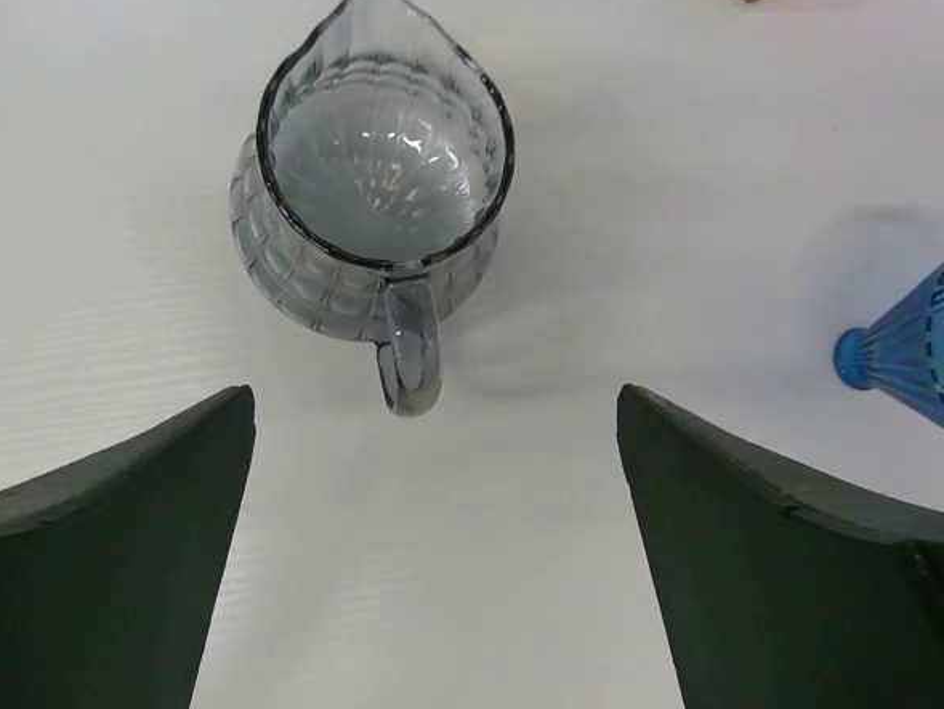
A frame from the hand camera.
**How much more forward travel do the fingers need to be level with the dripper located at 899,350, in cm? Round it. Digits only.**
8

**In this wrist-cam shot, is the dripper located at 899,350 on the left or the right side of the fingers?**
right

